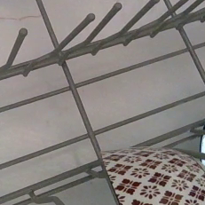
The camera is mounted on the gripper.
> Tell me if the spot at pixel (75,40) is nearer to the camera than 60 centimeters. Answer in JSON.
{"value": true}
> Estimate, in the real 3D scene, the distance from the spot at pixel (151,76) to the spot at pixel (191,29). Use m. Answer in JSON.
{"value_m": 0.068}
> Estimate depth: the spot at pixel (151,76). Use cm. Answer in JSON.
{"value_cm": 32.9}
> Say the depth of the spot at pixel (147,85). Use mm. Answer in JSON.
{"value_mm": 325}
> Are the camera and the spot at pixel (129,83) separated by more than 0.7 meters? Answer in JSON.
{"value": false}
